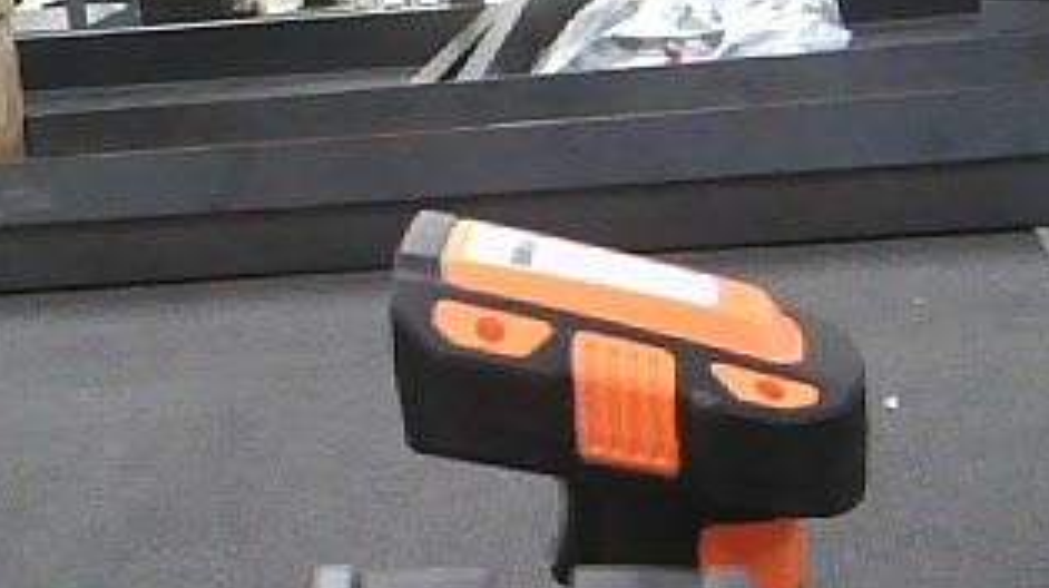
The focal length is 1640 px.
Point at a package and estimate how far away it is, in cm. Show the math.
Pixel: (669, 15)
Edges: (569, 23), (832, 1)
Span in the image = √((832 - 569)² + (23 - 1)²) = 264 px
Physical span ≈ 26.7 cm
Depth = focal length × physical span / span in the image = 1640 × 26.7 / 264 = 165.9 cm
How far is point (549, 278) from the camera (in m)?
0.344
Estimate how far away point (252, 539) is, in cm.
63.9
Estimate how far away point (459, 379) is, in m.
0.326
